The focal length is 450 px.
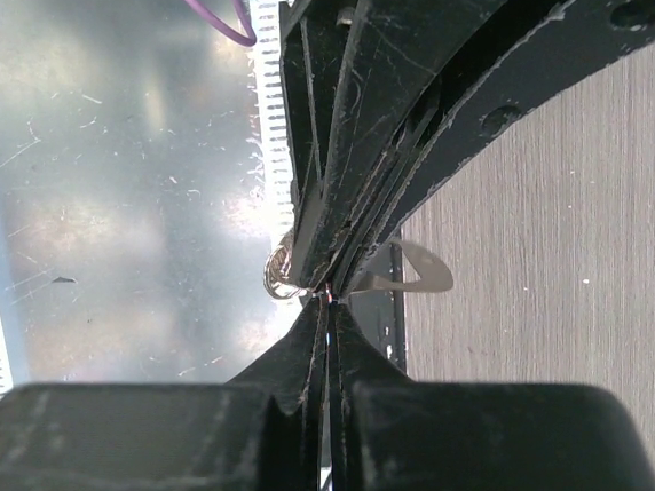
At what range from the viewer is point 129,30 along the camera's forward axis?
18.53 inches

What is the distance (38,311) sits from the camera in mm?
524

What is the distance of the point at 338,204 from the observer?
0.119 m

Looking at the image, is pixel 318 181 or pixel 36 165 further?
pixel 36 165

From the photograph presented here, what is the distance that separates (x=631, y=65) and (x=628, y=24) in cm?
45.3

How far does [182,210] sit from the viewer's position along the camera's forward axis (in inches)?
19.29

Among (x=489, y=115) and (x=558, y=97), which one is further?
(x=558, y=97)

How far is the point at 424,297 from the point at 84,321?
389mm

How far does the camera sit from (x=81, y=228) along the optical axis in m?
0.504

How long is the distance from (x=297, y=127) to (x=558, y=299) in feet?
1.369

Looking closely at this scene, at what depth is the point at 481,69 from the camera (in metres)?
0.089

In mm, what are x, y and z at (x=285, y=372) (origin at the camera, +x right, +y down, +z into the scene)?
(-8, 24, 85)

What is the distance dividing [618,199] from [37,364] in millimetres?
675

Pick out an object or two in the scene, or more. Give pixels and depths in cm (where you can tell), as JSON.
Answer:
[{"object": "flat key blade", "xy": [417, 268], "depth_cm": 47.5}, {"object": "silver keyring", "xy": [277, 272]}]

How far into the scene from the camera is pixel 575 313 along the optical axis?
46.5cm

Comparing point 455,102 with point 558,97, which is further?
point 558,97

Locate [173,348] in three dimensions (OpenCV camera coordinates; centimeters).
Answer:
(-17.6, 11.8, 51.3)

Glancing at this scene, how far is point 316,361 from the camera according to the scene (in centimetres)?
9.3
